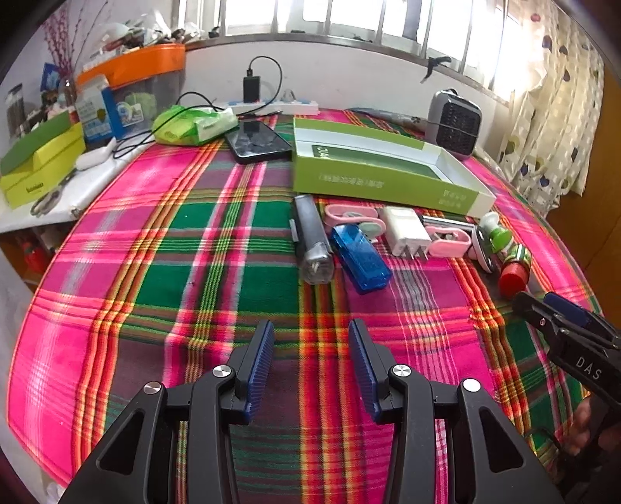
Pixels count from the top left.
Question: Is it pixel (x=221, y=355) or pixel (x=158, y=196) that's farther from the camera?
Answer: Pixel (x=158, y=196) sits farther back.

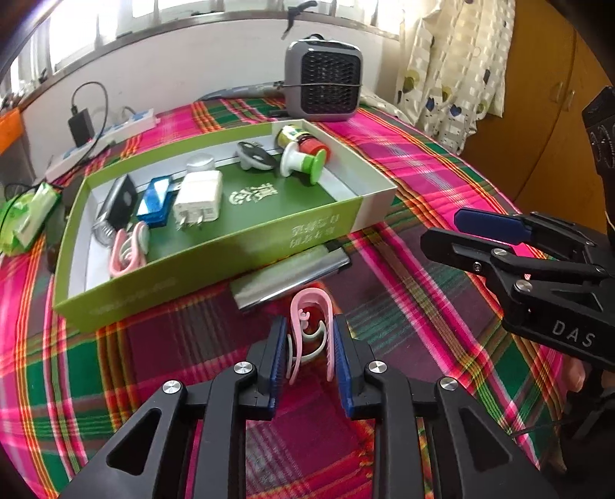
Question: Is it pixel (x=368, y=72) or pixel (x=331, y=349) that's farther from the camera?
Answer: Pixel (x=368, y=72) sits farther back.

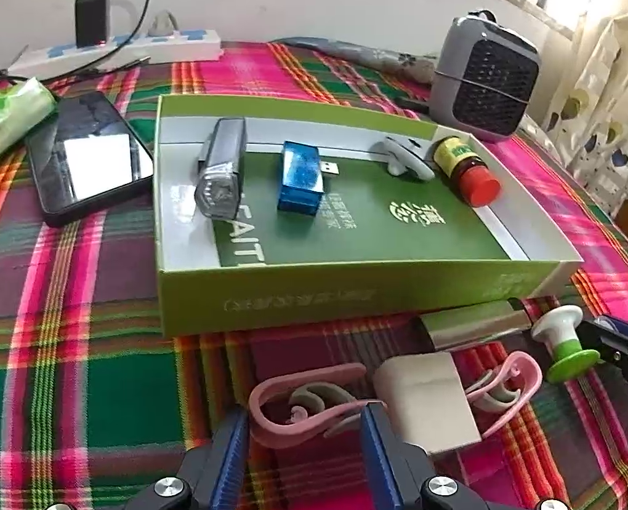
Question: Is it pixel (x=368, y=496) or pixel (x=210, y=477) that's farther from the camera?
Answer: Pixel (x=368, y=496) sits farther back.

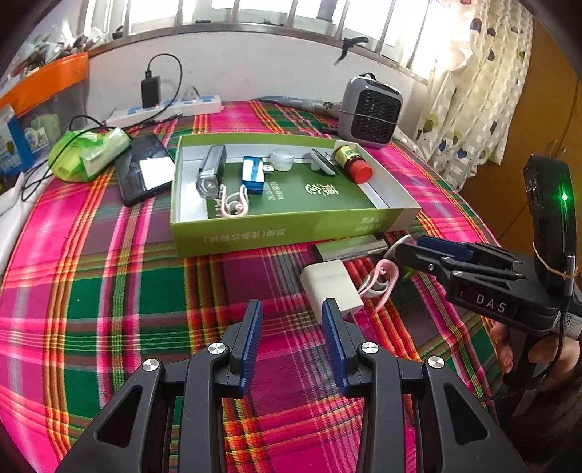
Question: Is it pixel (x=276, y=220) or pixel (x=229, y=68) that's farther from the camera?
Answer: Pixel (x=229, y=68) sits farther back.

